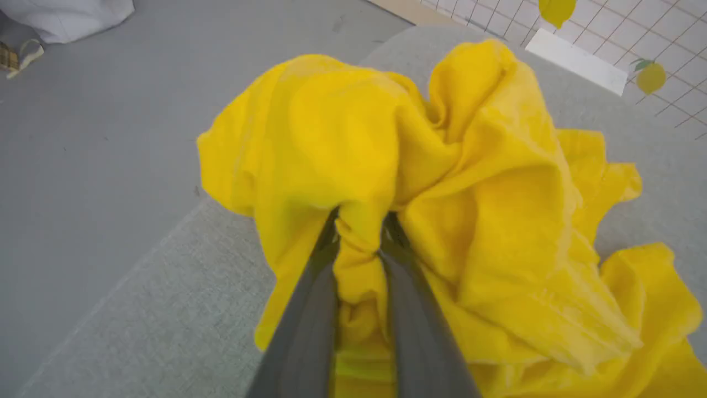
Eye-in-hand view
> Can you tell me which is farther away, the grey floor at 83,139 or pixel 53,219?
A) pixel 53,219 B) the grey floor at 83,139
B) the grey floor at 83,139
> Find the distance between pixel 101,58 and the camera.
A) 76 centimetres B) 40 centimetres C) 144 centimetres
A) 76 centimetres
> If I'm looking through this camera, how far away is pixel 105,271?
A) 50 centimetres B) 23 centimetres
A) 50 centimetres
